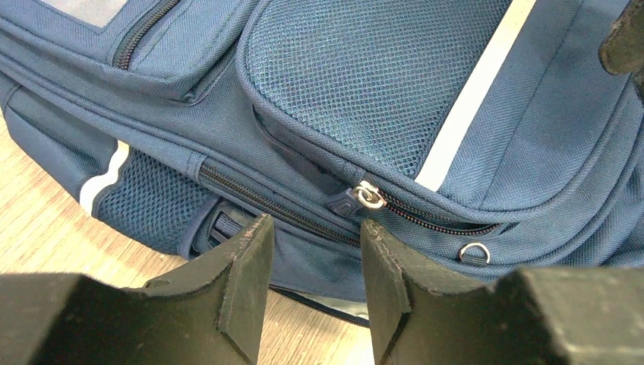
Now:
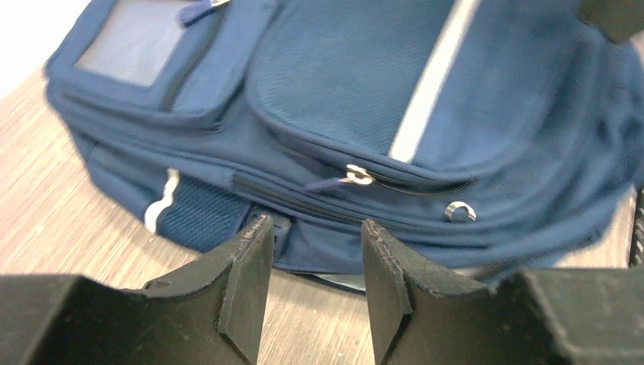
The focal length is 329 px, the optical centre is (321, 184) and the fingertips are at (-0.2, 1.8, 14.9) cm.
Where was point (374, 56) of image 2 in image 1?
[406, 47]
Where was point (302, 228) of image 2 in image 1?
[279, 238]
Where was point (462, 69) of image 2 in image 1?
[509, 88]
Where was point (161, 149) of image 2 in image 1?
[108, 114]
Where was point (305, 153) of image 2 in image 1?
[300, 153]
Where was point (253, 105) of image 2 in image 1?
[243, 80]
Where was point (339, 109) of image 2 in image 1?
[357, 107]
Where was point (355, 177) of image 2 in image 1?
[362, 196]
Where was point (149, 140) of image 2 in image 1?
[93, 99]
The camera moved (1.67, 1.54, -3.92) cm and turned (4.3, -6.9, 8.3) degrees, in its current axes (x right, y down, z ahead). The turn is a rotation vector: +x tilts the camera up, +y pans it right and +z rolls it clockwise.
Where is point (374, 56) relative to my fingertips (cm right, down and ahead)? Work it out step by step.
In image 1: (406, 47)
Lens distortion: small
Corrected for the turn = (406, 47) rotated by (-4.3, 6.9, -8.3) degrees = (427, 57)
Shift in x = 427 - 374 = 53 px
Pixels from centre = 427 - 321 = 106 px
Depth = (focal length × move right - pixels from centre × move ahead) / shift = (329 × 1.67 - 106 × (-3.92)) / 53 = (549.43 - (-415.52)) / 53 = 964.95 / 53 = 18.2 cm
Right of the camera = (x - centre x) × depth / focal length = (374 - 321) × 18.2 / 329 = 2.9 cm
Down from the camera = (y - centre y) × depth / focal length = (56 - 184) × 18.2 / 329 = -7.1 cm
From the fingertips = (right, down, depth) - fingertips = (2.9, -7.1, 18.2) - (-0.2, 1.8, 14.9) = (3.1, -8.9, 3.3) cm
Would the fingertips close on that exact spot? no
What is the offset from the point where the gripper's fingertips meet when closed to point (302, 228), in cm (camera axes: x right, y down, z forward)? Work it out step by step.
In image 1: (279, 238)
Lens distortion: small
Corrected for the turn = (279, 238) rotated by (-4.3, 6.9, -8.3) degrees = (328, 266)
Shift in y = 266 - 228 = 38 px
Pixels from centre = 266 - 184 = 82 px
Depth = (focal length × move down - pixels from centre × move ahead) / shift = (329 × 1.54 - 82 × (-3.92)) / 38 = (506.66 - (-321.44)) / 38 = 828.1 / 38 = 21.8 cm
Right of the camera = (x - centre x) × depth / focal length = (302 - 321) × 21.8 / 329 = -1.3 cm
Down from the camera = (y - centre y) × depth / focal length = (228 - 184) × 21.8 / 329 = 2.9 cm
From the fingertips = (right, down, depth) - fingertips = (-1.3, 2.9, 21.8) - (-0.2, 1.8, 14.9) = (-1.1, 1.1, 6.9) cm
Would the fingertips close on that exact spot? no
